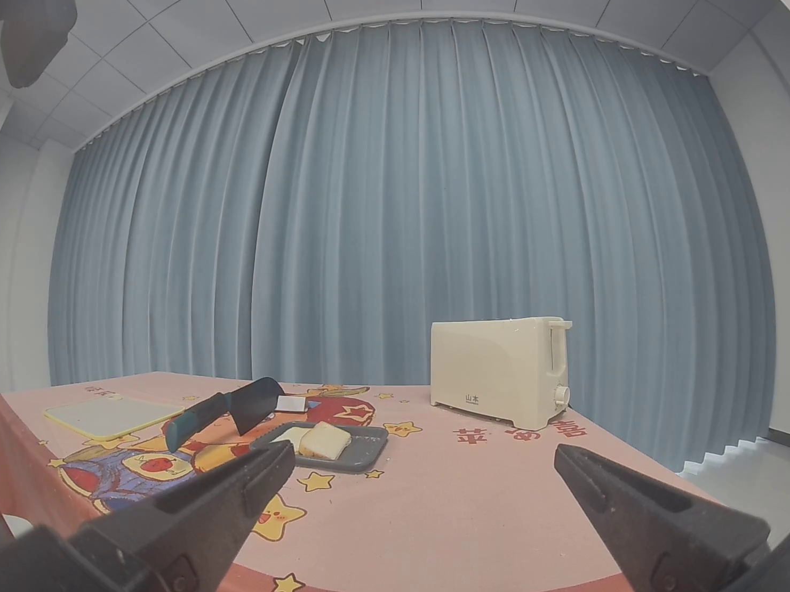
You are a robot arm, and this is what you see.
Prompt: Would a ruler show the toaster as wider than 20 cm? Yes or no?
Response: no

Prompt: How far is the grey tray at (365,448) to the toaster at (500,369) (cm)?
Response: 21.9

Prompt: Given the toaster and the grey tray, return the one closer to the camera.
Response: grey tray

